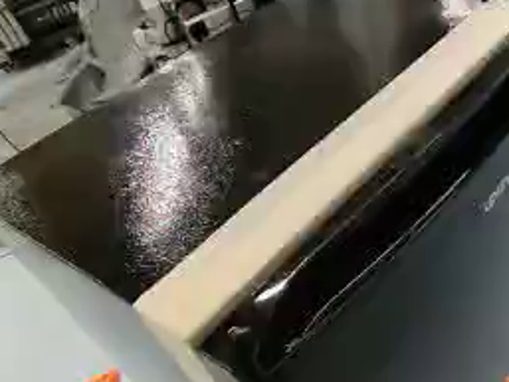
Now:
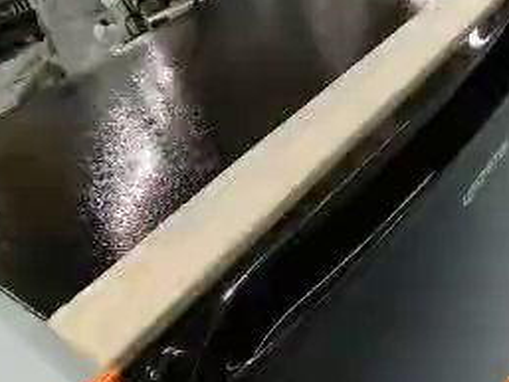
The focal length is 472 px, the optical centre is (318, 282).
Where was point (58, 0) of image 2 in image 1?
[100, 6]
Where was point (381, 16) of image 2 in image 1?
[413, 34]
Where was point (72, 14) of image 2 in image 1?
[113, 19]
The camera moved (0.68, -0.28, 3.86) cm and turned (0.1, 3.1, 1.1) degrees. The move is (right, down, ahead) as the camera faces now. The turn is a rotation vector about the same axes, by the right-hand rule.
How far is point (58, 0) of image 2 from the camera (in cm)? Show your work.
Same point in image 1: (100, 6)
Lens distortion: small
Corrected for the turn = (100, 6) rotated by (-0.1, -3.1, -1.1) degrees = (63, 4)
Parallax in x = 63 − 58 = 5 px, too small to triangulate
Depth by eye ≈ 258.7 cm
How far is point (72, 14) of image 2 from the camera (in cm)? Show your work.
Same point in image 1: (113, 19)
Lens distortion: small
Corrected for the turn = (113, 19) rotated by (-0.1, -3.1, -1.1) degrees = (77, 18)
Parallax in x = 77 − 72 = 5 px, too small to triangulate
Depth by eye ≈ 261.1 cm
